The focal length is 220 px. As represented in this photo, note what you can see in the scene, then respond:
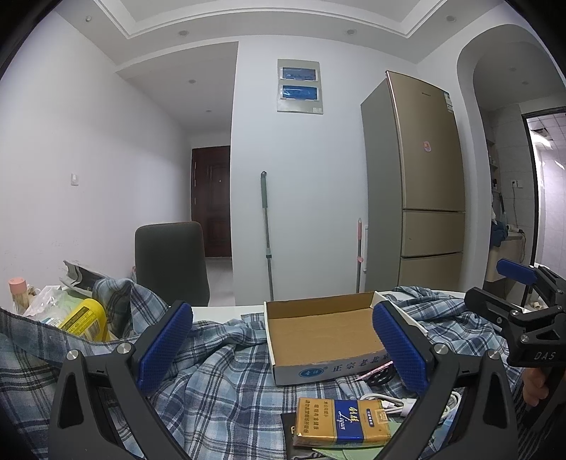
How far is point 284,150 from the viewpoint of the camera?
138.7cm

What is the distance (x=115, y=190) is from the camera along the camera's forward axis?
5.403ft

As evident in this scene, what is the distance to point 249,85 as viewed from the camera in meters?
1.297

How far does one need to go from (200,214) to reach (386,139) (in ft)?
11.882

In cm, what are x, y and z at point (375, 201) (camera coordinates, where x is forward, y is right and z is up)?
(132.2, 61.1, 24.2)

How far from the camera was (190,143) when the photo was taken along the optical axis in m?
3.726

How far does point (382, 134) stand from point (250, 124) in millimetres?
871

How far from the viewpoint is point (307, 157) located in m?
1.401

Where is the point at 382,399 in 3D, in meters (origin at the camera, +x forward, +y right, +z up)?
(0.186, 0.119, -0.191)

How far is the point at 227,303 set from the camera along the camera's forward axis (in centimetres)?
222.9

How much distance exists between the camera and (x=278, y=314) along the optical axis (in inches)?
16.15

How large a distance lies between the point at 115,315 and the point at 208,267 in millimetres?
3516

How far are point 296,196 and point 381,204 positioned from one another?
0.556 metres

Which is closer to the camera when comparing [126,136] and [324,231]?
[324,231]

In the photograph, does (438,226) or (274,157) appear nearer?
(438,226)

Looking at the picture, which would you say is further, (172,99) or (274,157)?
(172,99)

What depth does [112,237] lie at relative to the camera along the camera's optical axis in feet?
5.323

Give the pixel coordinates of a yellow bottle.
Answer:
(88, 320)
